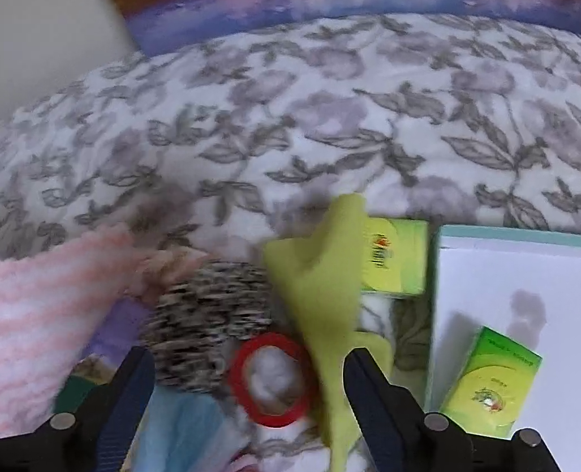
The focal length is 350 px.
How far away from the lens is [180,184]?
27.9cm

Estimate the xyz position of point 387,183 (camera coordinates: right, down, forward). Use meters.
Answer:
(0.070, -0.038, 0.243)

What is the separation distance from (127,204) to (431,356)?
0.898 feet

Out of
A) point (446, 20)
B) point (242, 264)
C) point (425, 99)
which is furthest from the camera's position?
point (446, 20)

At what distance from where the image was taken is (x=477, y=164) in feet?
0.768

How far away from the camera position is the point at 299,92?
297 millimetres

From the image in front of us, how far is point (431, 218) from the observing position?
0.226 m

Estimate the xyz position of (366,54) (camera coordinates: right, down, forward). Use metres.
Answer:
(0.079, -0.177, 0.302)

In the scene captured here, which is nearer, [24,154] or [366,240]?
[366,240]

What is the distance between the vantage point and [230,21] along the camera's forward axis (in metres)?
0.348

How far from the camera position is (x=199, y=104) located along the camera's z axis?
1.057ft

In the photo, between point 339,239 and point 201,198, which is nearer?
point 339,239

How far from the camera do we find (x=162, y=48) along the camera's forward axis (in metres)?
0.377

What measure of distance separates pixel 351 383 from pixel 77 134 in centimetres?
42.1

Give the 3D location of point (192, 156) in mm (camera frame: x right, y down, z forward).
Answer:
(-85, -71, 294)

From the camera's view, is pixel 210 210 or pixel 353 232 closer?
pixel 353 232

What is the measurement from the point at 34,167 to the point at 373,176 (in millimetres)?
417

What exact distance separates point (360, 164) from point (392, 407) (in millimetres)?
200

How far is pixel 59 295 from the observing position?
0.157m

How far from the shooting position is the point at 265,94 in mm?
305

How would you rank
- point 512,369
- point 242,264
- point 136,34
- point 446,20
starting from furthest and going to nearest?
point 136,34
point 446,20
point 242,264
point 512,369

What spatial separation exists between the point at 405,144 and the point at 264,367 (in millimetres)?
191

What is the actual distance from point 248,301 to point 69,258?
11.0cm
